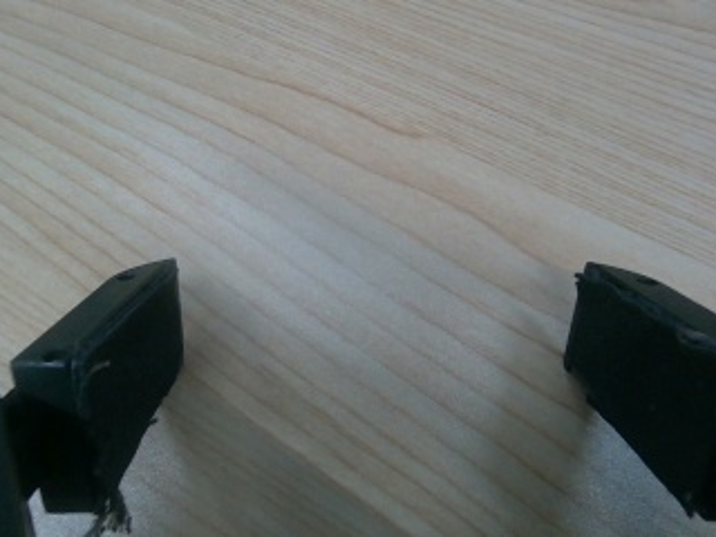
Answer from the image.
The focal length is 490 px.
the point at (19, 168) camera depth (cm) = 13.1
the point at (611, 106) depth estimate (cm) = 14.4
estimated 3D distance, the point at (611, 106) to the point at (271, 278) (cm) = 10.9
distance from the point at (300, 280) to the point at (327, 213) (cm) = 2.0
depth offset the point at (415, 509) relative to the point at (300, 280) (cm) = -2.1
